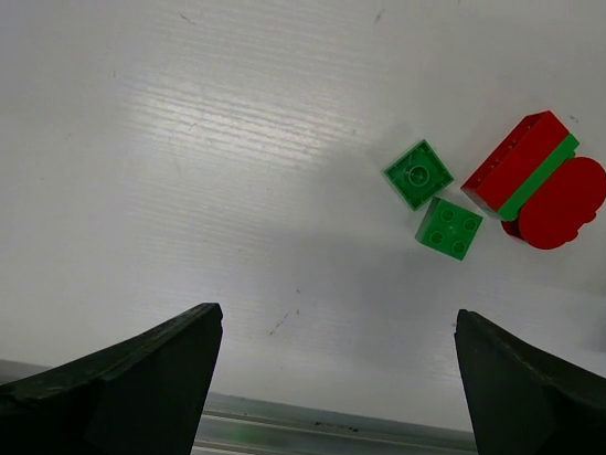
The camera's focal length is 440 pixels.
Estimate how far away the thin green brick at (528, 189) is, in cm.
25.7
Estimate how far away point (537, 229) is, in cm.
27.1
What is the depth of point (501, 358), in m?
0.10
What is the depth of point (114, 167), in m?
0.28
